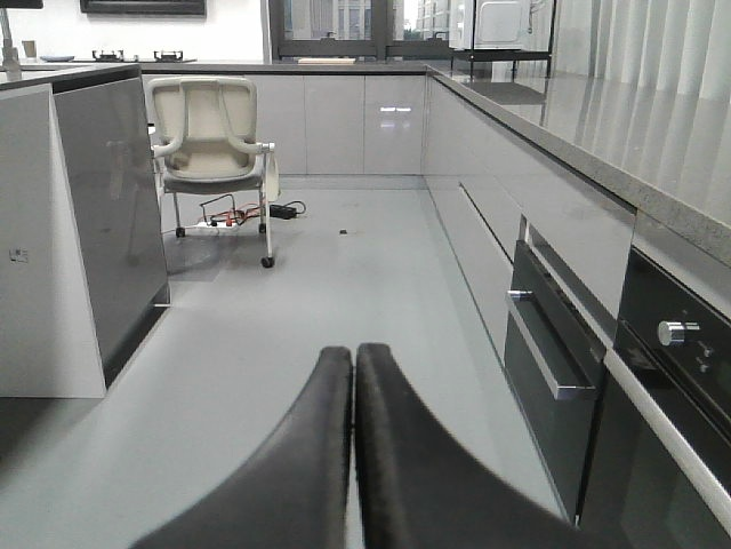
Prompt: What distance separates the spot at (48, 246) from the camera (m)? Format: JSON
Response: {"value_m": 1.54}

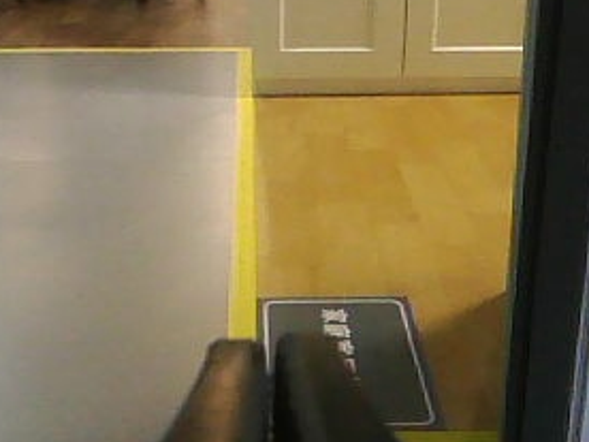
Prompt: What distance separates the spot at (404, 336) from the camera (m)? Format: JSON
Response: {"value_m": 2.04}

